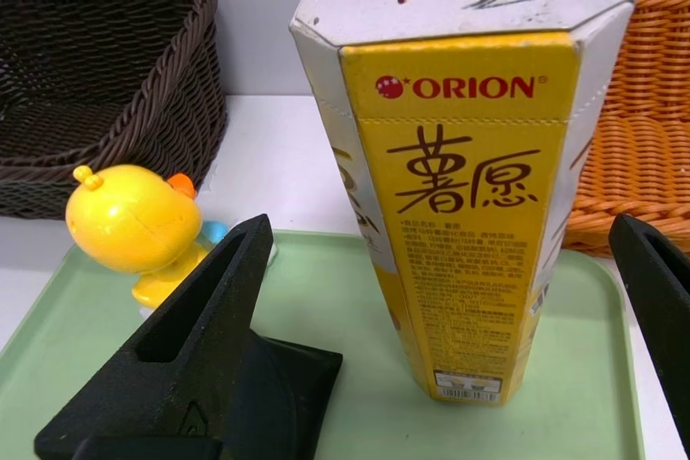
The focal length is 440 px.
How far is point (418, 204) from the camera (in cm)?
10.3
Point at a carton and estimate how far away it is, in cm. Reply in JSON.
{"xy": [459, 83], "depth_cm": 7.5}
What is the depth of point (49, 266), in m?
0.332
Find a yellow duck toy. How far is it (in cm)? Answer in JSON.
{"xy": [133, 216], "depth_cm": 20.1}
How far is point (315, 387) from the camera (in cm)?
23.8
